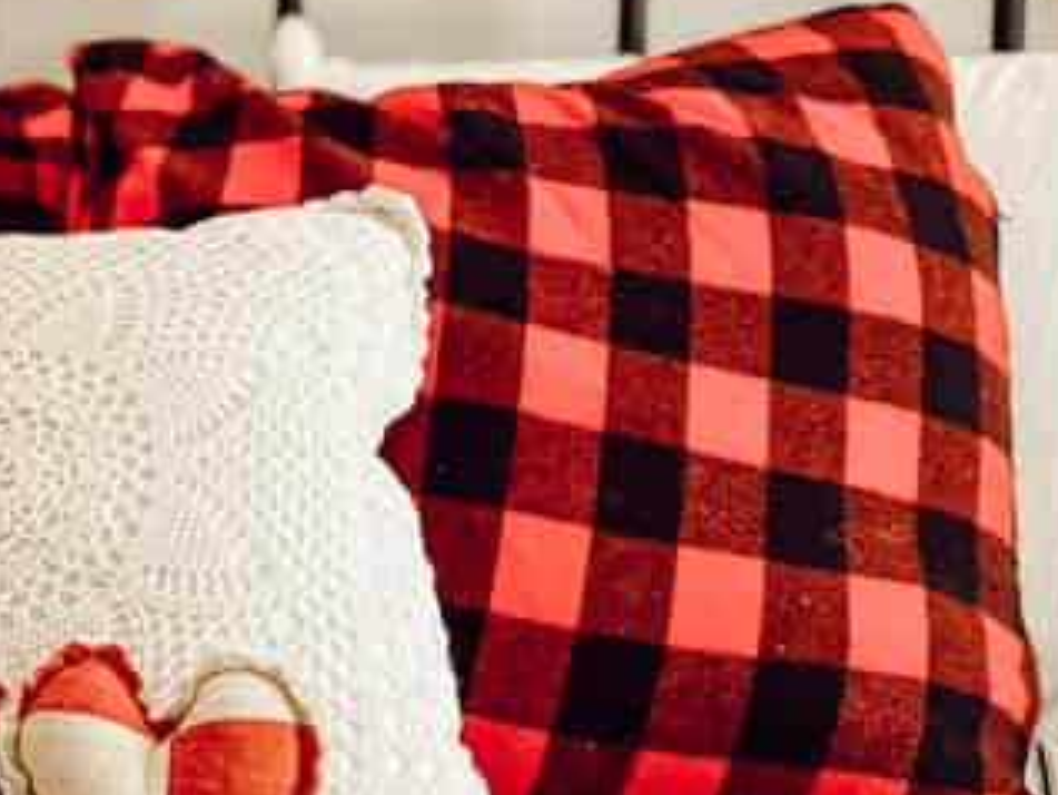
In three-dimensional space, how far apart are the quilted fabric heart @ x=151, y=786 and the white crochet pillow @ x=71, y=486? Give it in m. No need to be exact.
Answer: Around 0.2 m
distance camera the red and black buffalo plaid pillow @ x=679, y=412
Give it in m. No need to be exact.
Answer: Around 2.1 m
How far does the white crochet pillow @ x=71, y=486 lie from the point of view of this shot? Give it in m. No need to be exact.
Answer: Around 1.9 m
